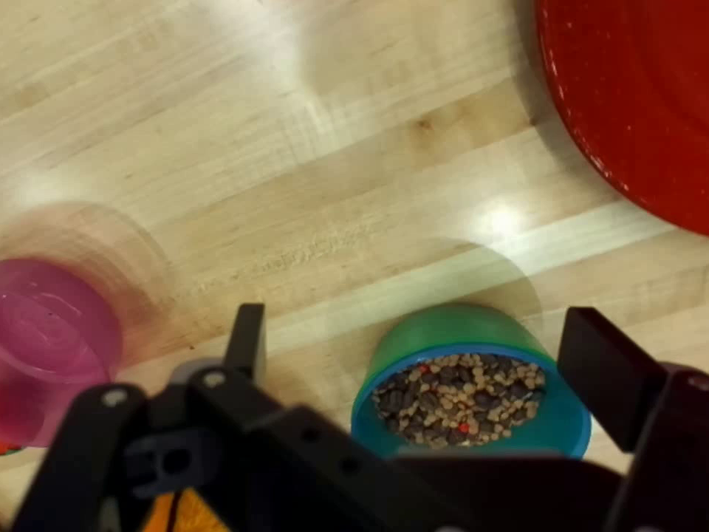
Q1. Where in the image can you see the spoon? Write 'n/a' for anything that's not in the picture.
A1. n/a

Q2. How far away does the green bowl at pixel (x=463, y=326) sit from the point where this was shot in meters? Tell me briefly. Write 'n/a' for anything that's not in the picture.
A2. The depth of the green bowl at pixel (x=463, y=326) is 0.28 meters.

